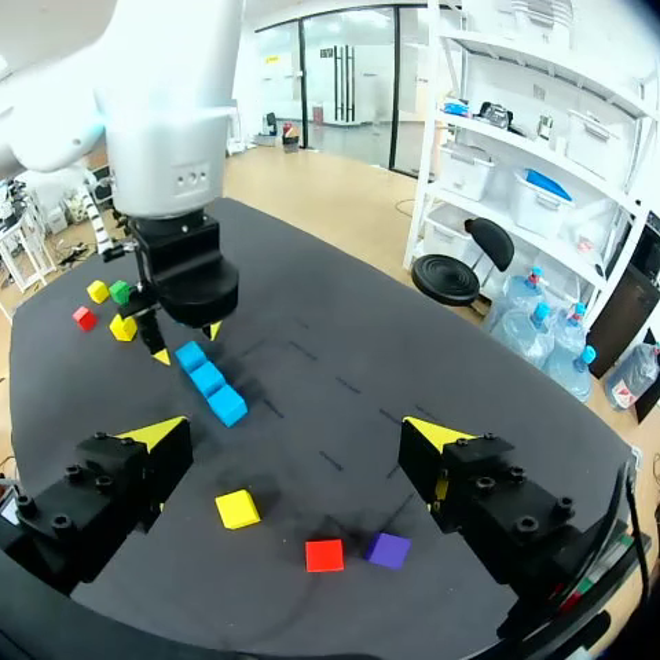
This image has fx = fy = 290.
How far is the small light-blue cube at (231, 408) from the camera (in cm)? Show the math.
True size ≈ 3.7 cm
Endpoints: (217, 392), (240, 418)
Apparent size = sqrt((240 - 217)^2 + (418 - 392)^2) = 35 px
Depth = focal length * true size / apparent size = 290 * 3.7 / 35 = 30.7 cm
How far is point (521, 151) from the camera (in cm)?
105.8
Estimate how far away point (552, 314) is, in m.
0.873
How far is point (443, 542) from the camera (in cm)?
20.1
